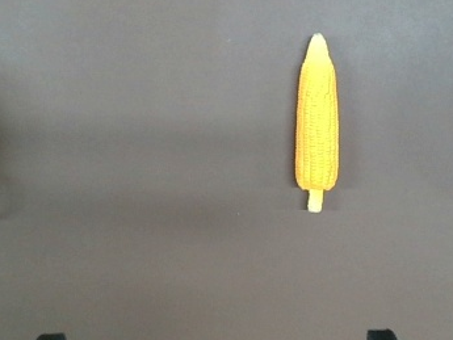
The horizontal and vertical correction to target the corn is nine centimetres right and five centimetres up.
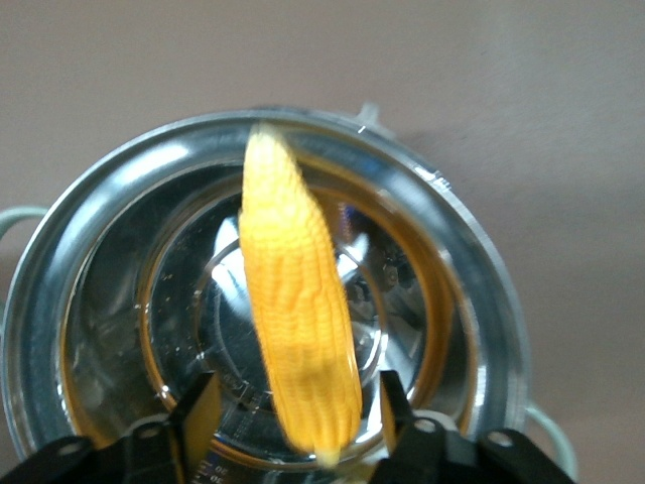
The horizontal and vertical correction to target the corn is zero centimetres left and four centimetres up.
